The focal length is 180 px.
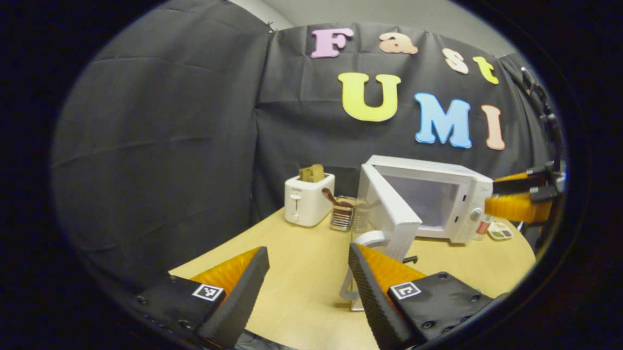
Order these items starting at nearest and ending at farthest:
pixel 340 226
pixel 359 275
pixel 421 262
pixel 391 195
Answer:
pixel 359 275
pixel 391 195
pixel 421 262
pixel 340 226

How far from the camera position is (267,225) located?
1.915 ft

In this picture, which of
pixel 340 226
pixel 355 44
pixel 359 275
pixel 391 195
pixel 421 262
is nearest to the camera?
pixel 359 275

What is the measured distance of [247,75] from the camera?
79.7cm

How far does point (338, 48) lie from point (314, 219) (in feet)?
3.76

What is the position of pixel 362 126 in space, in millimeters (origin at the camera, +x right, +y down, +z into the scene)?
(276, -294, 873)

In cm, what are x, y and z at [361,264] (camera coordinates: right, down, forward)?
(3.5, 7.1, 10.2)

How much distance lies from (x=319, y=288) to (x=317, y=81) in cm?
108.0

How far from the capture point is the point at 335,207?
589 mm

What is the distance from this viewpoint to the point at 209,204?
71.2cm

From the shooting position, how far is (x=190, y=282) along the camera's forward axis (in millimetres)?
63

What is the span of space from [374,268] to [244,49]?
3.924ft

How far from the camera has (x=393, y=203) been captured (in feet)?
0.70

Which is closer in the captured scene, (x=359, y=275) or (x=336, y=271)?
(x=359, y=275)

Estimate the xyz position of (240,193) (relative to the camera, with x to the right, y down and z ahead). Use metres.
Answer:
(-0.401, 0.124, 0.915)

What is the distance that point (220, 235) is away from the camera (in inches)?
30.57

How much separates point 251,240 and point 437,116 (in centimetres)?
112.1

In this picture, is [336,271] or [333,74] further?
[333,74]

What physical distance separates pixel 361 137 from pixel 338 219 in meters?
0.54

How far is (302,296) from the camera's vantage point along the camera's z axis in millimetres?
285

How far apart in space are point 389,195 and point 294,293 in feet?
0.99

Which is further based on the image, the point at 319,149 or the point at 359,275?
the point at 319,149

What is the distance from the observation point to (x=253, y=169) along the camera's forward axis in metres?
1.01
